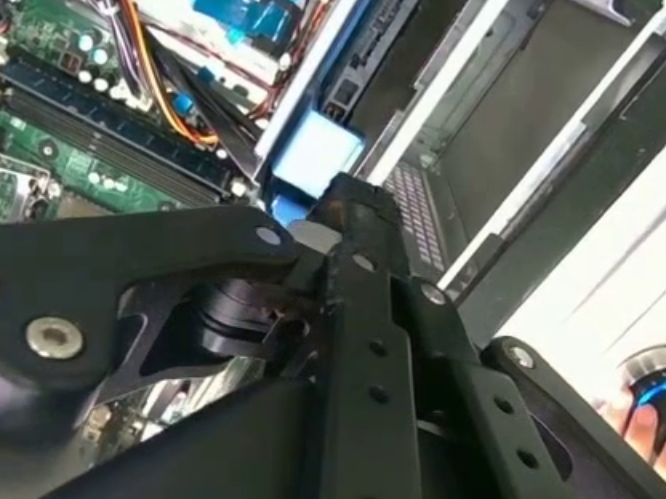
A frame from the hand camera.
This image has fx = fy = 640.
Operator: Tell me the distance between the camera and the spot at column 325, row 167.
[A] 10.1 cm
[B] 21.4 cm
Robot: B
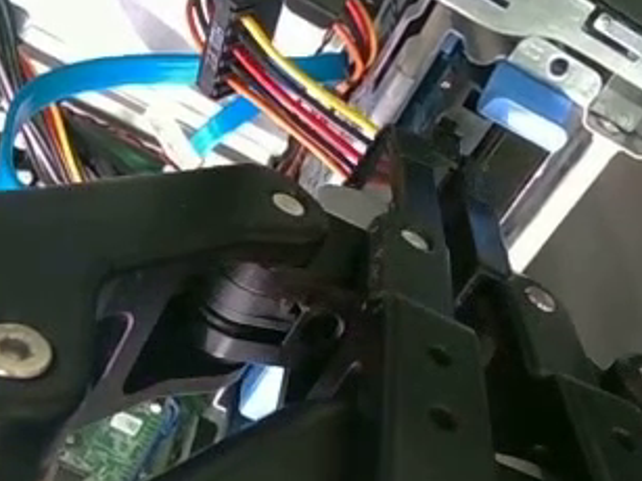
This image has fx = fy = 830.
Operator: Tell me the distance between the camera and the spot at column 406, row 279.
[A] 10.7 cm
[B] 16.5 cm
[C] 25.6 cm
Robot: A
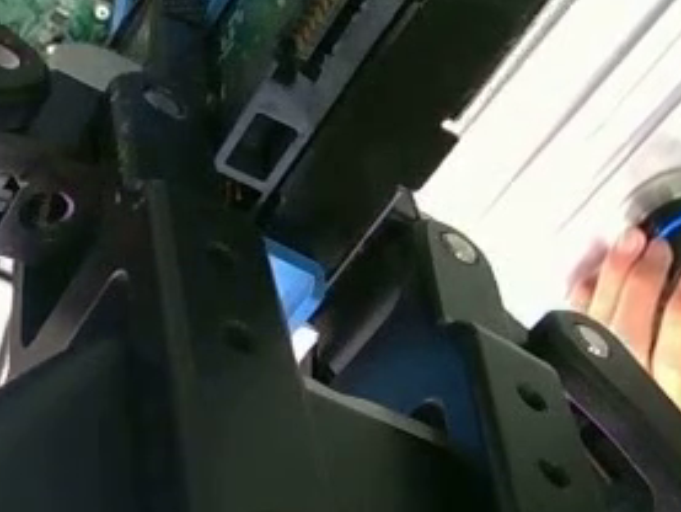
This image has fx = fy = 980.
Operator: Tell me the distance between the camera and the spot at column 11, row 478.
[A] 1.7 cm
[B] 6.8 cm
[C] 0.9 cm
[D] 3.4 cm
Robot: B
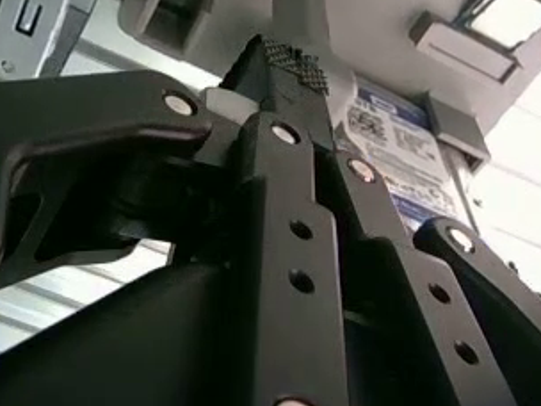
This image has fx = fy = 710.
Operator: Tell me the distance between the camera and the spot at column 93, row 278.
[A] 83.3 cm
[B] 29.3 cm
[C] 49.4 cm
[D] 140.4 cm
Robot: C
